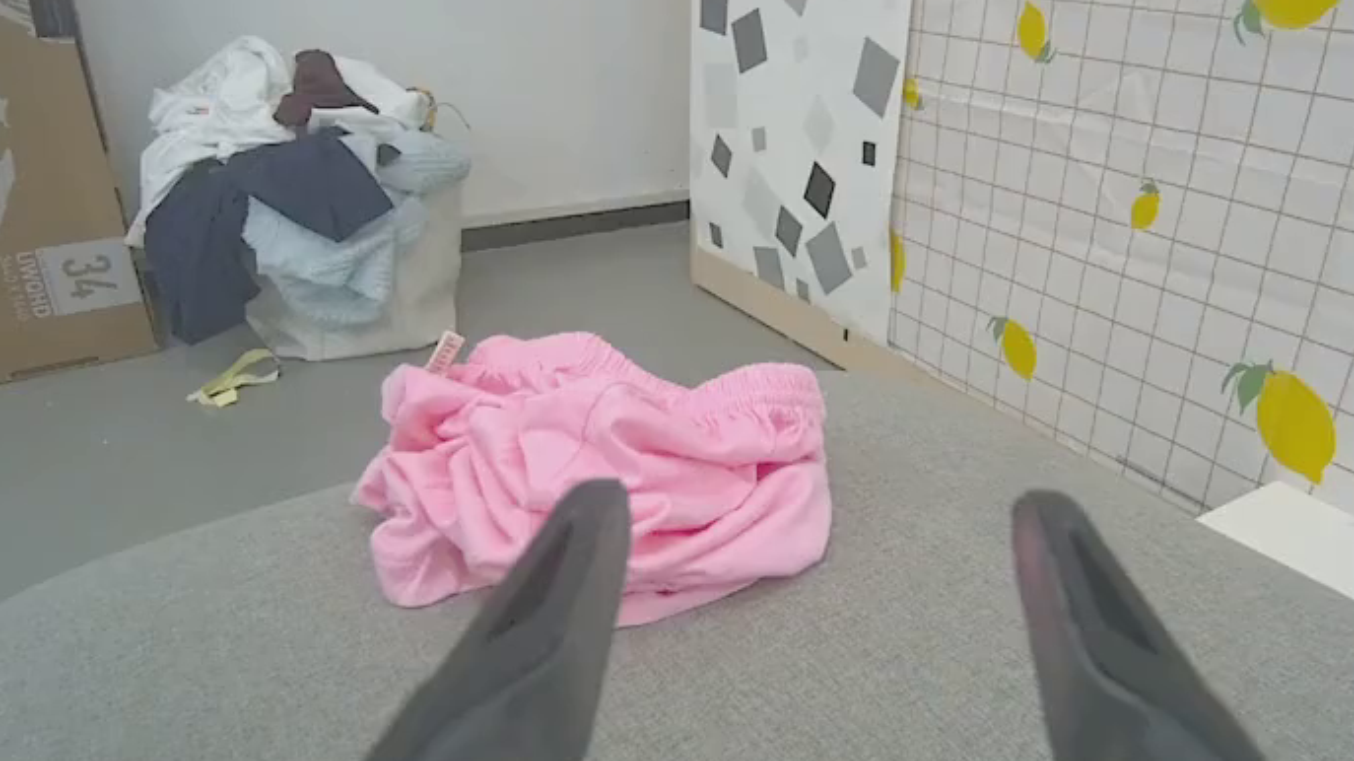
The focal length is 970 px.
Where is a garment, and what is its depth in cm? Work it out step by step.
Position in the image: (542, 413)
Opposite edges: (372, 459), (828, 497)
Size in pixels = sqrt((828 - 372)**2 + (497 - 459)**2) = 458 px
True size ~ 18.1 cm
Depth = focal length * true size / size in pixels = 970 * 18.1 / 458 = 38.3 cm
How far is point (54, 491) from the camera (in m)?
1.152
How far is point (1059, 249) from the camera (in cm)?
106.6
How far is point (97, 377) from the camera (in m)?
1.431
